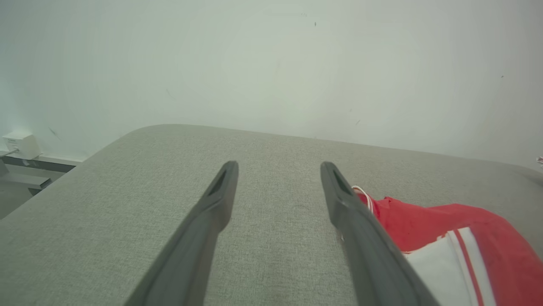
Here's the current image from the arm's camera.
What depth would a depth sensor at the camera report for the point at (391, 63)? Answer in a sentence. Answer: The camera is separated from the point at (391, 63) by 56.0 cm.
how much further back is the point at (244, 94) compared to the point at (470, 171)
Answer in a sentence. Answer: The depth gap between the point at (470, 171) and the farther point at (244, 94) is 21.2 cm.
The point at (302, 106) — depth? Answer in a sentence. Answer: The distance between the lens and the point at (302, 106) is 62.7 cm.
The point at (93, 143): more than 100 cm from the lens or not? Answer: no
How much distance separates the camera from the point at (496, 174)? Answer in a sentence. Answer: Relative to the camera, the point at (496, 174) sits at a depth of 41.7 cm.
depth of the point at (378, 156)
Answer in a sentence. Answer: The point at (378, 156) lies at roughly 41.9 cm from the camera.
